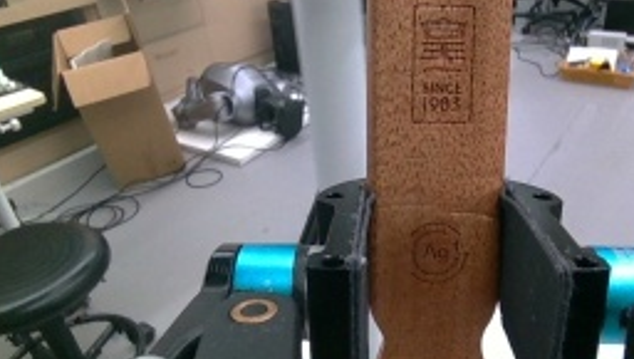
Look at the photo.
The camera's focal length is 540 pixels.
point 125,293 distance from lens: 1.70 m.
point 65,172 camera depth: 2.51 m.
camera-to-point 60,3 distance: 2.49 m.
range to point 630,206: 1.74 m.
point 130,186 camera depth: 2.31 m.
closer to viewer point 199,157 vs point 120,273: Point 120,273.
